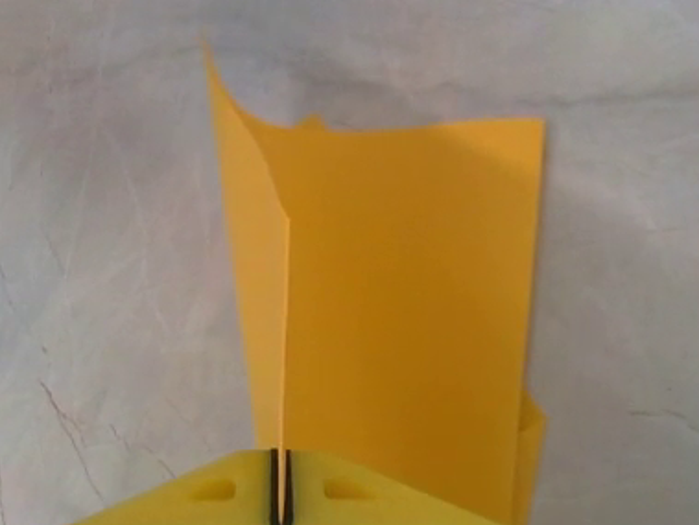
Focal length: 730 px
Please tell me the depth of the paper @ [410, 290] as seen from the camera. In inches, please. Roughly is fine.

Roughly 6 in from the viewpoint.

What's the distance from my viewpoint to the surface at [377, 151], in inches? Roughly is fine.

Roughly 7 in.

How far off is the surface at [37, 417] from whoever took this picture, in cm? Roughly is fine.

17 cm or so.

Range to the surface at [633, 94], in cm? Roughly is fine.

15 cm.

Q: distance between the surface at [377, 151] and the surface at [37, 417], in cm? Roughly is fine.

It's about 10 cm.

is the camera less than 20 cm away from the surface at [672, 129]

yes

